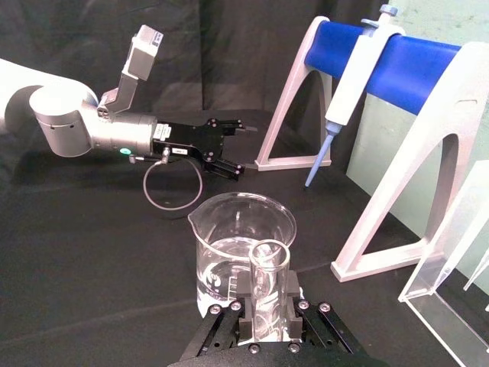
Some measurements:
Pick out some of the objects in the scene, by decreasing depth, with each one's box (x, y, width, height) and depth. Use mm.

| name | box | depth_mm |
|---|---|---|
| glass beaker | [188, 193, 108, 124] | 309 |
| clear acrylic stand | [399, 161, 90, 206] | 288 |
| blue and white rack | [255, 13, 234, 268] | 270 |

